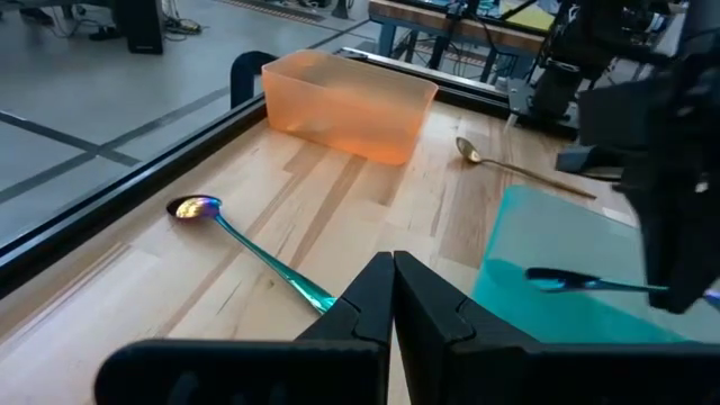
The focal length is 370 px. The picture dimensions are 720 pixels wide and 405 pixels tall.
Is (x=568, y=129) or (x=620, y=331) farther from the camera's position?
(x=568, y=129)

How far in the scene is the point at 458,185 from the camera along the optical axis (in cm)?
39.9

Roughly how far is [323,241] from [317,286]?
50 mm

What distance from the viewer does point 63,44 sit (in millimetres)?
2809

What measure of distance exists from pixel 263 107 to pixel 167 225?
21.6 centimetres

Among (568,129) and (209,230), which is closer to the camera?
(209,230)

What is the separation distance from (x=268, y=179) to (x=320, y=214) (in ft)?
0.22

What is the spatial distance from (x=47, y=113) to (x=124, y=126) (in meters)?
0.41

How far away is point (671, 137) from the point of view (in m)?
0.18

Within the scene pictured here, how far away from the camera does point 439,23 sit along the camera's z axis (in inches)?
58.86

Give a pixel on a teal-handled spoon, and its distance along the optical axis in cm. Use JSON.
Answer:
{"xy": [249, 248], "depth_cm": 26.9}

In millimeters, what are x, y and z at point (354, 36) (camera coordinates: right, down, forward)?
(-90, -2001, 4299)

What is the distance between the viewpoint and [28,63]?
2424 mm

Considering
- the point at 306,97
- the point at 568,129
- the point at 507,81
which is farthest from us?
the point at 507,81

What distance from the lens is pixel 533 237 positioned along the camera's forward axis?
0.964 ft

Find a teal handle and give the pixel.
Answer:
[626,287]

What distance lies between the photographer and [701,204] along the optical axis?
193mm

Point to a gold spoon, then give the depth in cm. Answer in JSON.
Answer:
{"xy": [506, 163], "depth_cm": 46.3}

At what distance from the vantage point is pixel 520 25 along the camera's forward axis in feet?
5.08

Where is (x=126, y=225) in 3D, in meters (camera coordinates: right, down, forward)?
(-0.174, 0.015, 0.267)
